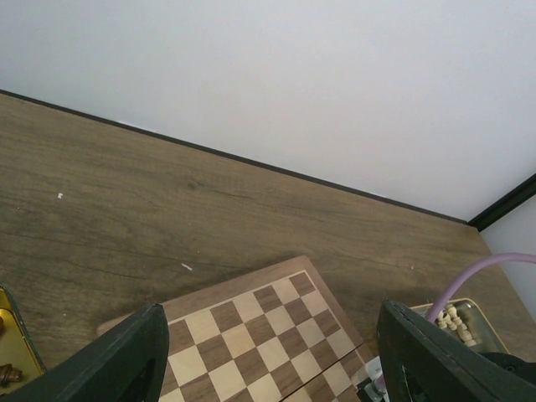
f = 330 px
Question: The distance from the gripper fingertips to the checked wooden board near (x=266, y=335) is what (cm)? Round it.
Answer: 31 cm.

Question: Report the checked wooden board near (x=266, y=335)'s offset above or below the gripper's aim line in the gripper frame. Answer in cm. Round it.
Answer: 23 cm down.

